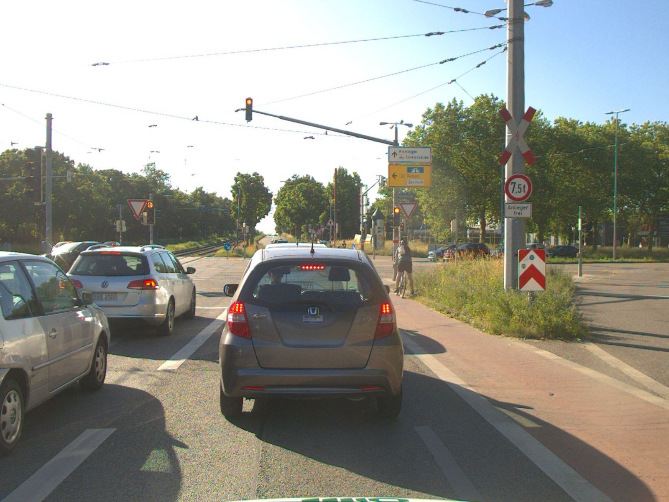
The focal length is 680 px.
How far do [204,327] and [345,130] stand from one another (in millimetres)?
17619

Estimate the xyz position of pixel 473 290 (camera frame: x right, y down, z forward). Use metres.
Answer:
(3.27, 0.89, 16.02)

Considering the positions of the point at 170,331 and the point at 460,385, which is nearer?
the point at 460,385

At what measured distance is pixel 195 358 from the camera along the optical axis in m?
9.18

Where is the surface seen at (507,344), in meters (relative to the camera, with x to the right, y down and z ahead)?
(2.86, 1.47, 11.21)

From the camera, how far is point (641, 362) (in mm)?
9554

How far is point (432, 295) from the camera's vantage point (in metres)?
19.0

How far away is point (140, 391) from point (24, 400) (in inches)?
82.8

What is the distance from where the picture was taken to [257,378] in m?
5.74

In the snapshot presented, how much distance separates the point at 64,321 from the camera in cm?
601

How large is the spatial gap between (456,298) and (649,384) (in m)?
7.65

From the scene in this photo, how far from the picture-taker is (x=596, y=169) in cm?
8033

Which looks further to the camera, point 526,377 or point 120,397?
point 526,377

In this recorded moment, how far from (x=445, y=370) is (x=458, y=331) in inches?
164

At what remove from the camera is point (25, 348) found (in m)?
5.09

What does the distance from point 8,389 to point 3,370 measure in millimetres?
143

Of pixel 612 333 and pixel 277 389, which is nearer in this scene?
pixel 277 389

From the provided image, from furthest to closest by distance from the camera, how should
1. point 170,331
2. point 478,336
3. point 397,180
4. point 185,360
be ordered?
point 397,180 > point 478,336 > point 170,331 > point 185,360

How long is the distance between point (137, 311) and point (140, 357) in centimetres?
165

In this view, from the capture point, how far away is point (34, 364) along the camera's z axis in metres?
5.03

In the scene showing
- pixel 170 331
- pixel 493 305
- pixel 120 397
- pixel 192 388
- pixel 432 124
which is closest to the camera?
pixel 120 397

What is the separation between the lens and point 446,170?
2971 inches

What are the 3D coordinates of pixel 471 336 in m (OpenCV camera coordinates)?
(2.42, 1.45, 11.97)
